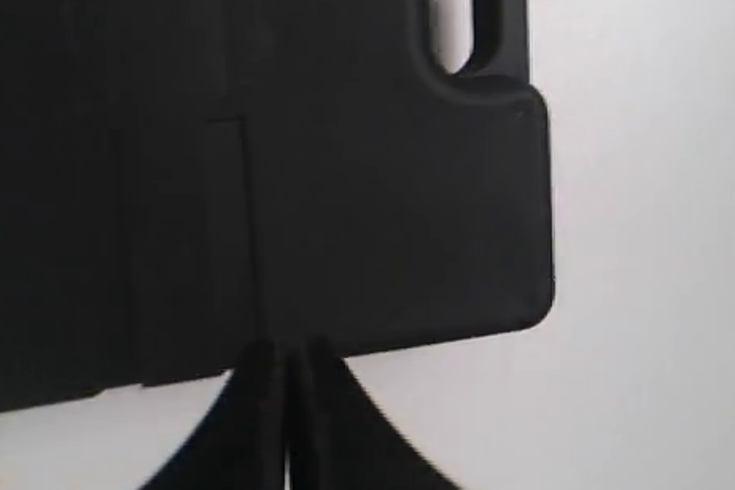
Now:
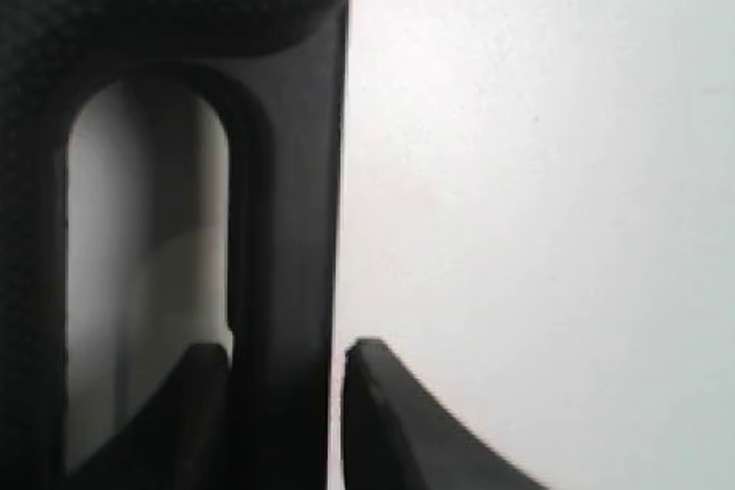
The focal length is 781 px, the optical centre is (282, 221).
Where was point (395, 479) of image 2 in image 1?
on the gripper
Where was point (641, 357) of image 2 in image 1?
out of view
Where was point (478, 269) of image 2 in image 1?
out of view
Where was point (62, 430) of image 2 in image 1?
on the gripper
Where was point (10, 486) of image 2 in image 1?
on the gripper
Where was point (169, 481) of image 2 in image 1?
on the gripper
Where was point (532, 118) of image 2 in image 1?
out of view
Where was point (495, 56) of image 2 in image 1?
out of view
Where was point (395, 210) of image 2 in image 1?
out of view
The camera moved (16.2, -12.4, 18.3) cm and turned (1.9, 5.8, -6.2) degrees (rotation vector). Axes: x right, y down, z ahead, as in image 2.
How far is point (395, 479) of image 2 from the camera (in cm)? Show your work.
Match in image 1: it moves with the camera, so can't triangulate
Depth ≈ 9.5 cm
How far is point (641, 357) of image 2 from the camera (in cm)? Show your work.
Match in image 1: out of view, so can't triangulate
Depth ≈ 16.9 cm
